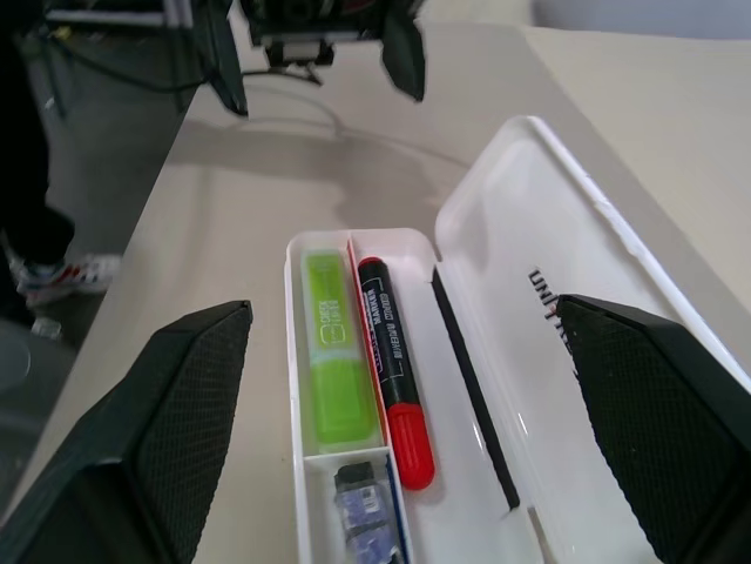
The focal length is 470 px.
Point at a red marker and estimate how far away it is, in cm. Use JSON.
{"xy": [411, 441], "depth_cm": 19.5}
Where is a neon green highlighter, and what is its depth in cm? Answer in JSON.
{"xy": [343, 390], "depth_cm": 21.0}
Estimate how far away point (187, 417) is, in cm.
6.7
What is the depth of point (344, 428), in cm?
19.9
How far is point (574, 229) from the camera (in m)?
0.194
